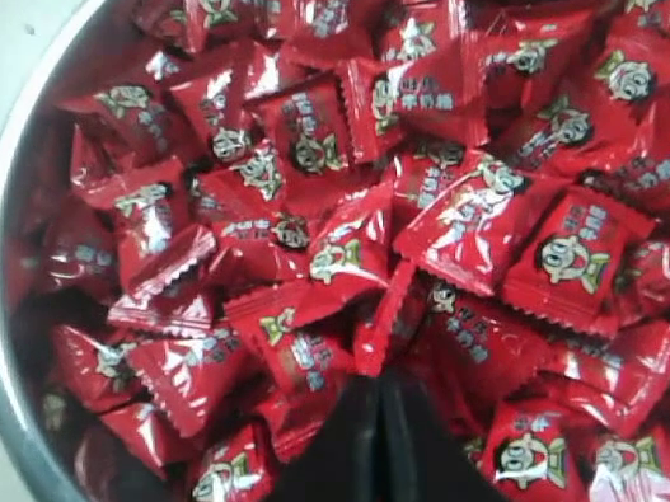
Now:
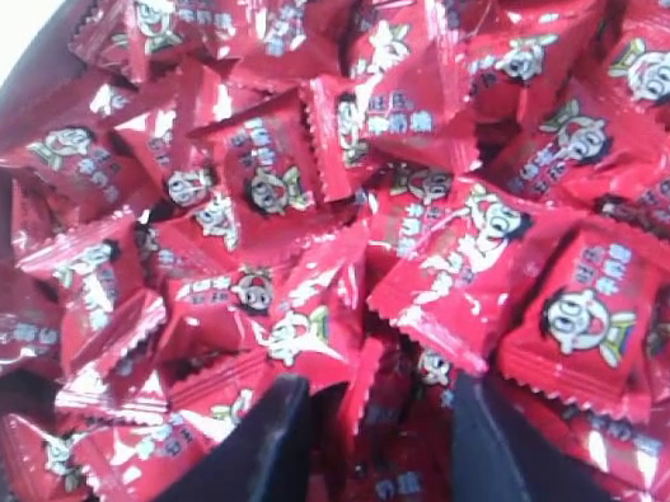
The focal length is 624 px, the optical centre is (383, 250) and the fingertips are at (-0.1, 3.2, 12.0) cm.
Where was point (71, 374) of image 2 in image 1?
[129, 290]
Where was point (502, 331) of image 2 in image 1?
[505, 265]
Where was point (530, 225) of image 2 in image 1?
[530, 184]
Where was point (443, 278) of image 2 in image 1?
[457, 226]
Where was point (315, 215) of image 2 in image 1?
[347, 176]
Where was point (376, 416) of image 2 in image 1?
[400, 329]
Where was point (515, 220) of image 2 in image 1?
[518, 179]
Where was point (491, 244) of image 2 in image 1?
[499, 197]
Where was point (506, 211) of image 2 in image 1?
[511, 172]
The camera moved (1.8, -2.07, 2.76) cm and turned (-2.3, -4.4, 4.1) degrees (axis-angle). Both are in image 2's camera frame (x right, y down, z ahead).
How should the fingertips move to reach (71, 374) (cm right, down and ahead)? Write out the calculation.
In image 1: (129, 290)
Lens distortion: small
Without the rotation = (129, 290) rotated by (2.3, 4.4, -4.1) degrees = (186, 280)
Parallax in x = 186 − 71 = 115 px
Pixels from centre = 186 − 383 = -197 px
Depth = (focal length × move right − pixels from centre × move ahead) / parallax = (624 × 1.8 − (-197) × 2.76) / 115 = (1123.2 − (-543.72)) / 115 = 1666.92 / 115 = 14.5 cm
Right of the camera = (x − centre x) × depth / focal length = (71 − 383) × 14.5 / 624 = -7.2 cm
Down from the camera = (y − centre y) × depth / focal length = (374 − 250) × 14.5 / 624 = 2.9 cm
Offset = (right, down, depth) − fingertips = (-7.2, 2.9, 14.5) − (-0.1, 3.2, 12.0) = (-7.1, -0.3, 2.5) cm
Between the fingers? no
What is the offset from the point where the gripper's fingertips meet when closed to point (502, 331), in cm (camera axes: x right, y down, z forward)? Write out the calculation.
In image 1: (505, 265)
Lens distortion: small
Without the rotation = (505, 265) rotated by (2.3, 4.4, -4.1) degrees = (555, 229)
Parallax in y = 229 − 331 = -102 px
Pixels from centre = 229 − 250 = -21 px
Depth = (focal length × move down − pixels from centre × move ahead) / parallax = (624 × (-2.07) − (-21) × 2.76) / (-102) = (-1291.68 − (-57.96)) / (-102) = -1233.72 / (-102) = 12.1 cm
Right of the camera = (x − centre x) × depth / focal length = (502 − 383) × 12.1 / 624 = 2.3 cm
Down from the camera = (y − centre y) × depth / focal length = (331 − 250) × 12.1 / 624 = 1.6 cm
Offset = (right, down, depth) − fingertips = (2.3, 1.6, 12.1) − (-0.1, 3.2, 12.0) = (2.4, -1.6, 0.1) cm
Between the fingers? maybe
